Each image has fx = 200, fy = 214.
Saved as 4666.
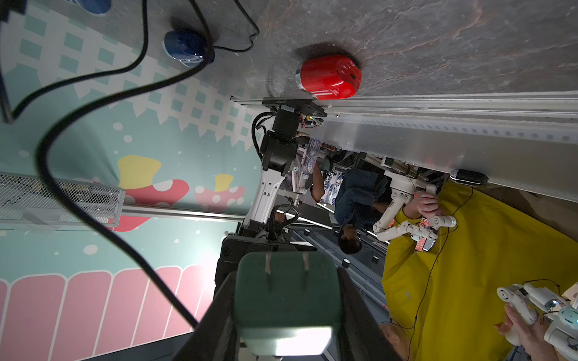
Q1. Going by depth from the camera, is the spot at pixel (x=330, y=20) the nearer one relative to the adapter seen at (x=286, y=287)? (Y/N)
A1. N

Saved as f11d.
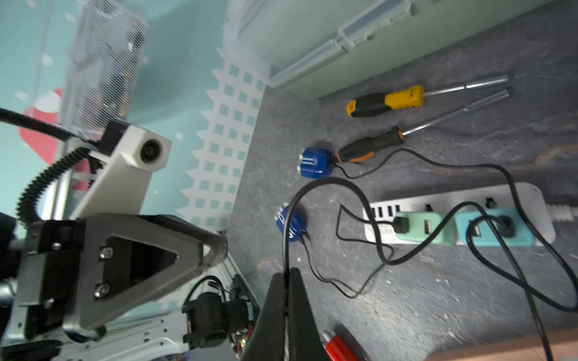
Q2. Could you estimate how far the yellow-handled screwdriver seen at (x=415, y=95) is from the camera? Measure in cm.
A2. 26.0

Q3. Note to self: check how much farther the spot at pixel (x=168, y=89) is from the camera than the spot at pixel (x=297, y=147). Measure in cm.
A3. 9.9

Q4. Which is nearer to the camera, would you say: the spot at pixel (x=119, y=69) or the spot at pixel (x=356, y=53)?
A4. spot at pixel (x=356, y=53)

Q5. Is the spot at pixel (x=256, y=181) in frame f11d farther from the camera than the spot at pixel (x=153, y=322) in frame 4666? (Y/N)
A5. N

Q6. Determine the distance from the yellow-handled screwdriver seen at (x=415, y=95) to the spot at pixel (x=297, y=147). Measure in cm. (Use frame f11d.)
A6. 25.0

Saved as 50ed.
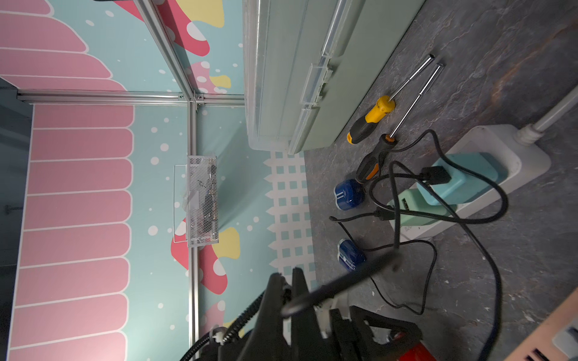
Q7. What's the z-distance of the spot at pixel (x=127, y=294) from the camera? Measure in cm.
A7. 66.7

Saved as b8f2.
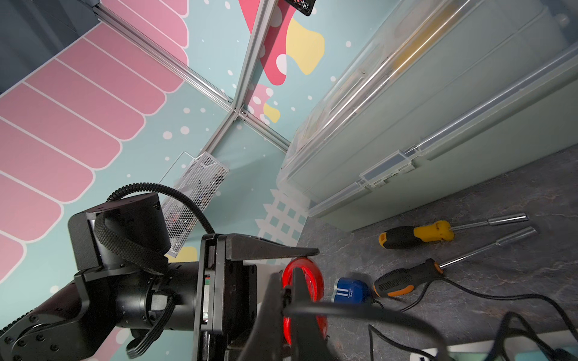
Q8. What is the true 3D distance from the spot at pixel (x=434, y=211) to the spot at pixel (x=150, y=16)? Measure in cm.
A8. 89.6

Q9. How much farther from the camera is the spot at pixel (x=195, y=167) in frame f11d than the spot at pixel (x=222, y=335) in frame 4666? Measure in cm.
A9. 58.7

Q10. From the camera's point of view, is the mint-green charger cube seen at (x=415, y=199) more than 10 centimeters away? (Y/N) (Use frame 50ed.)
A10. Y

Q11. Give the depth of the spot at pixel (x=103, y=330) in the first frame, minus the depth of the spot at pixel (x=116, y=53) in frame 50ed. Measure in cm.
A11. 11.9

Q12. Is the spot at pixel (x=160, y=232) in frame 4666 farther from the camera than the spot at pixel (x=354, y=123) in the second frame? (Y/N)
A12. Y

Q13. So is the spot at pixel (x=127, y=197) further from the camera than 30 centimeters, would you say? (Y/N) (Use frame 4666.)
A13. Y

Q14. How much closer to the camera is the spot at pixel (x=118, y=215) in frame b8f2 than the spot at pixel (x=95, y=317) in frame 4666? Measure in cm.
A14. 48.4

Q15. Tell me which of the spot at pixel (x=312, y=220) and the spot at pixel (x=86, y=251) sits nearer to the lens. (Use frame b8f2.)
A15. spot at pixel (x=86, y=251)

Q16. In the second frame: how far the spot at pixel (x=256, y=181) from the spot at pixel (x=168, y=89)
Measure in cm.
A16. 34.4

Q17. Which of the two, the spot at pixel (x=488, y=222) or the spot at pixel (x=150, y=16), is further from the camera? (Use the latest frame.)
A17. spot at pixel (x=150, y=16)

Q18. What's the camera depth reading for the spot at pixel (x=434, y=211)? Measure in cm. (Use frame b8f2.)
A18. 32.7

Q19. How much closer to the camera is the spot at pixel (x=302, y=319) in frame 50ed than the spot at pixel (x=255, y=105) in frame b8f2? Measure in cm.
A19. 67.9

